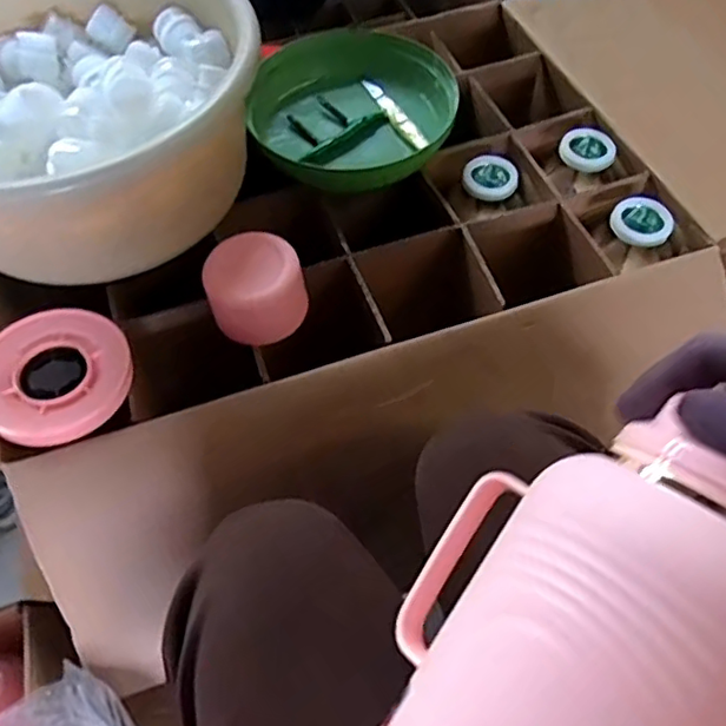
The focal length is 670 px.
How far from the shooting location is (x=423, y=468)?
1.606ft

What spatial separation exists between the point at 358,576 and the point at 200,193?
1.190ft

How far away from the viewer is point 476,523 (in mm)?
354

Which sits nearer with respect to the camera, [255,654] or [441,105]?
[255,654]

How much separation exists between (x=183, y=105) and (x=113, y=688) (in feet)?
1.70

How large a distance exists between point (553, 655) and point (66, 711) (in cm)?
46.9

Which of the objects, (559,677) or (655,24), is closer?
(559,677)

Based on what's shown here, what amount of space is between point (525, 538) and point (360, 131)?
555 millimetres

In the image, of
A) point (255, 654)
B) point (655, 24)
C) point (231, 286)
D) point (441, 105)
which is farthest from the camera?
point (655, 24)

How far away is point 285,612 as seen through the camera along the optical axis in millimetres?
442

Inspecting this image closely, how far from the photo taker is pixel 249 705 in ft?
1.34

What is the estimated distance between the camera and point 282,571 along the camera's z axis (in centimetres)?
45.3

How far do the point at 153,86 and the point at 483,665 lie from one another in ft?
1.91

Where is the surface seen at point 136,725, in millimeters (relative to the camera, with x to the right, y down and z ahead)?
(-190, 303, 563)

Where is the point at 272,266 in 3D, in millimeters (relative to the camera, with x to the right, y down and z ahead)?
(-77, -82, 577)

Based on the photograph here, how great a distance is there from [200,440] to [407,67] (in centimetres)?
46.2

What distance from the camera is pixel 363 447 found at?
598 millimetres

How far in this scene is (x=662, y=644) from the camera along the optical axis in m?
0.24

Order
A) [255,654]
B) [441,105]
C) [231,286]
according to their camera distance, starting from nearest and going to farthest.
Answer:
[255,654]
[231,286]
[441,105]

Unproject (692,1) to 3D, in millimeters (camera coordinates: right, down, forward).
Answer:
(610, -669, 1247)

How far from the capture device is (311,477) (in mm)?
594

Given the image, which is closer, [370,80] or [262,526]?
[262,526]

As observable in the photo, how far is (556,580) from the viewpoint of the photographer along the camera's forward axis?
10.43 inches
